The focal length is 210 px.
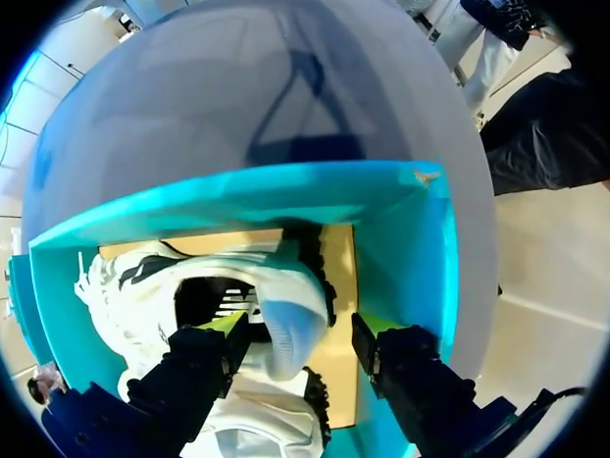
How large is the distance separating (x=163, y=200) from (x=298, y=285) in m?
0.075

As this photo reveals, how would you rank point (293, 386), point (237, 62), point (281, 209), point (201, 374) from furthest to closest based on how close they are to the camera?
point (237, 62) → point (293, 386) → point (281, 209) → point (201, 374)

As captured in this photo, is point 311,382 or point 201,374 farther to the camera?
point 311,382

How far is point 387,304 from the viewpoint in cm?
11.8

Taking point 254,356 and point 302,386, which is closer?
point 254,356

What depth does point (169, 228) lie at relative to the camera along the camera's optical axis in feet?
0.405

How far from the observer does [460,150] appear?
21.0 centimetres

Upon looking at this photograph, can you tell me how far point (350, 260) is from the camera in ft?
0.643

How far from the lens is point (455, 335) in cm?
20.0

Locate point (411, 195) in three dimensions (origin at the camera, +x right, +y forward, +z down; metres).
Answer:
(0.045, 0.079, -0.014)

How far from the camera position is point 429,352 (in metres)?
0.060

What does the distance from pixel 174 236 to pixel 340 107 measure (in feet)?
0.768

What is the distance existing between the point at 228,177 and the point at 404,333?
93 millimetres

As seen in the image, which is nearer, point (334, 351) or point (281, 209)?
point (281, 209)

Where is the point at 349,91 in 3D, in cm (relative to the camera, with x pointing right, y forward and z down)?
(5.5, 21.2, -17.0)

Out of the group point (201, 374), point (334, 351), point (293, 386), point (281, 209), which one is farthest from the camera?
point (334, 351)

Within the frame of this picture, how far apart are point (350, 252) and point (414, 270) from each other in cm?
11.2

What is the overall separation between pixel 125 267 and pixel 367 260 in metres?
0.219

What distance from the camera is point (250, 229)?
0.182 metres

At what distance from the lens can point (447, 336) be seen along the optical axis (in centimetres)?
6.0

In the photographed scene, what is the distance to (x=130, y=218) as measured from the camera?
0.071m

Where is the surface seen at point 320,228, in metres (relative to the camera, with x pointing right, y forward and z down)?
(0.014, 0.196, -0.001)

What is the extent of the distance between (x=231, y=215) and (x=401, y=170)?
8.3 cm
